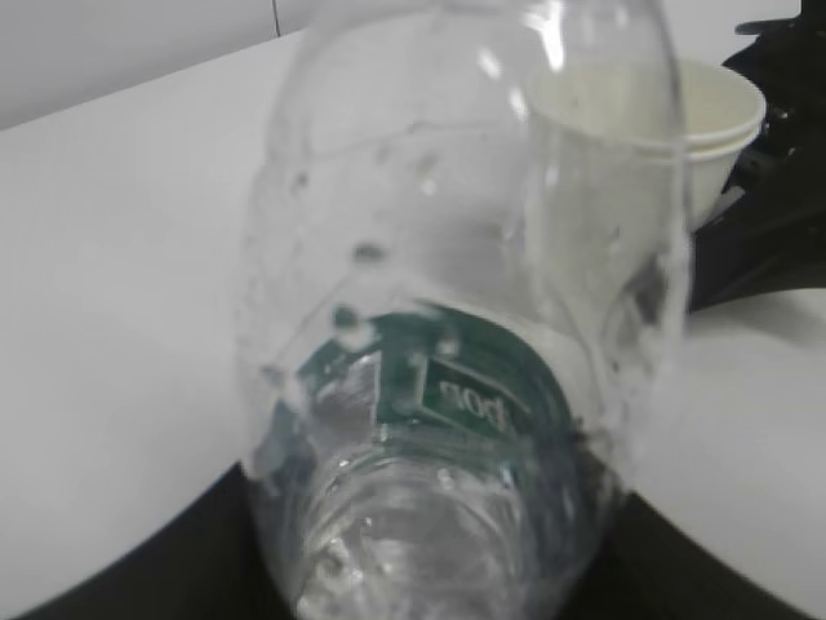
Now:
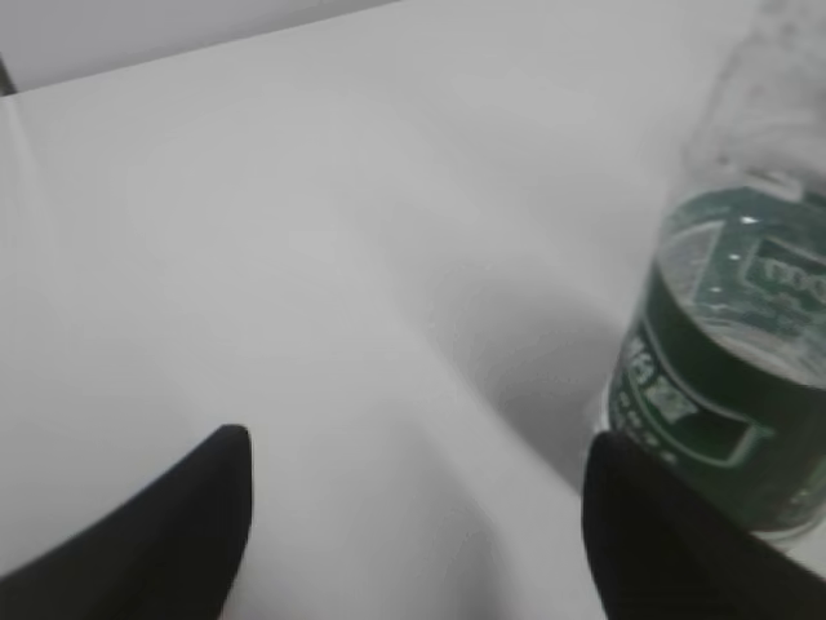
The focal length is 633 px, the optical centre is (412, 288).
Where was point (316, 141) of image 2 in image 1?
out of view
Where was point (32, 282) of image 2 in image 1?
out of view
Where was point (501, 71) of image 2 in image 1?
[215, 151]
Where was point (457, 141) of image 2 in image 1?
[156, 239]
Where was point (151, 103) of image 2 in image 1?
out of view
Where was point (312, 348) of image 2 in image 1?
out of view
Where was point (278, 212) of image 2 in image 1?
out of view
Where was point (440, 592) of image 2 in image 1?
out of view
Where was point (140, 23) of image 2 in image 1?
out of view
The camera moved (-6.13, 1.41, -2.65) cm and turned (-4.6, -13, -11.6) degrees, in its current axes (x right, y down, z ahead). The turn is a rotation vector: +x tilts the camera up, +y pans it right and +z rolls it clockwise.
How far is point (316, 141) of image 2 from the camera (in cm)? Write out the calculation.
In image 1: out of view, so can't triangulate
Estimated depth ≈ 32.1 cm
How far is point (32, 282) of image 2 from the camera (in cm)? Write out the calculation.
In image 1: out of view, so can't triangulate
Estimated depth ≈ 24.4 cm
